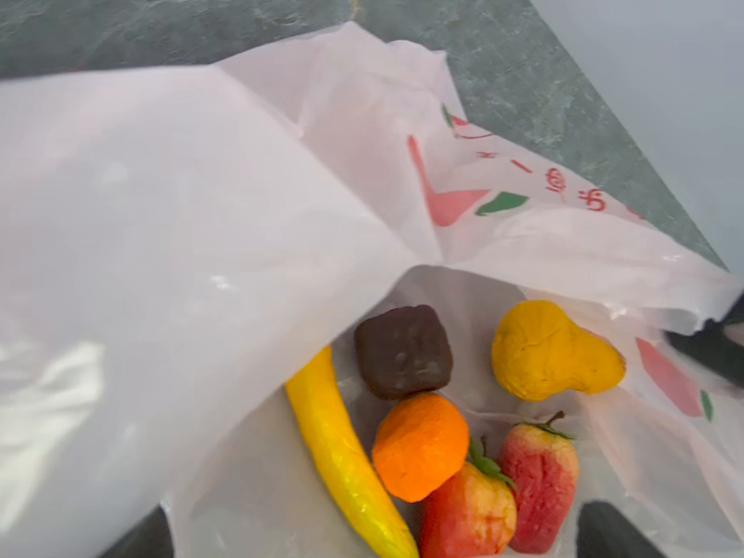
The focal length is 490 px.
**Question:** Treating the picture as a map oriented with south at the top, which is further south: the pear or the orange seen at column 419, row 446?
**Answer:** the pear

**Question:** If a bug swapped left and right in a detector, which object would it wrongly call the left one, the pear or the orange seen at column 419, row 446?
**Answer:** the pear

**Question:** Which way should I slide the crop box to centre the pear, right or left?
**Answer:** right

